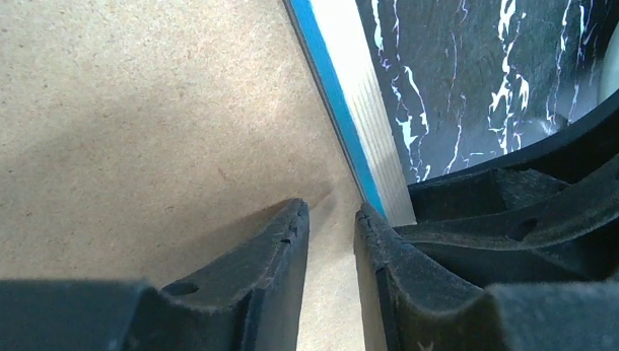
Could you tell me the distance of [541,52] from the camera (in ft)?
0.89

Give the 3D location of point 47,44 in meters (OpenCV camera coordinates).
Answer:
(-0.049, -0.025, 0.084)

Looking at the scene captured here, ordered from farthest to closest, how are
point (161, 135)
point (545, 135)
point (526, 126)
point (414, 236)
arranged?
point (545, 135) → point (526, 126) → point (414, 236) → point (161, 135)

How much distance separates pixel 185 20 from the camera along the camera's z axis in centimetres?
9.9

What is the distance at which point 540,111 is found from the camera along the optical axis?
0.31m

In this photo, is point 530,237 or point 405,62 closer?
point 530,237

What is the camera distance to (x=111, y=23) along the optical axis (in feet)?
0.29

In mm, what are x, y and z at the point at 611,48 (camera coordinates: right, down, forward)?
(221, -93, 301)

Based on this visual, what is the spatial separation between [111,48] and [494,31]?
193 millimetres

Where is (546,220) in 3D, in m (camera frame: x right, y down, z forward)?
(0.064, 0.012, 0.115)

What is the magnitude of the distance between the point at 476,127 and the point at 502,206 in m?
0.10

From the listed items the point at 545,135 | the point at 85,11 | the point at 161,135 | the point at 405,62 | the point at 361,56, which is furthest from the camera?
the point at 545,135

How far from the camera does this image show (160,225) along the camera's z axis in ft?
0.38

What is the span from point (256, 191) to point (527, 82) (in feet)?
0.72

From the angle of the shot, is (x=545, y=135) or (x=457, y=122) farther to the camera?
(x=545, y=135)

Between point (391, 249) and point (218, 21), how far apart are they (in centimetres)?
6.7

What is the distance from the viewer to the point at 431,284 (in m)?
0.08

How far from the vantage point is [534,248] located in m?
0.11

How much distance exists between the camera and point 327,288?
18.3cm

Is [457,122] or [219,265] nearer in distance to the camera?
[219,265]

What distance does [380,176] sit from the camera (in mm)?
158

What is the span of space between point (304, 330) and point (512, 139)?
200mm
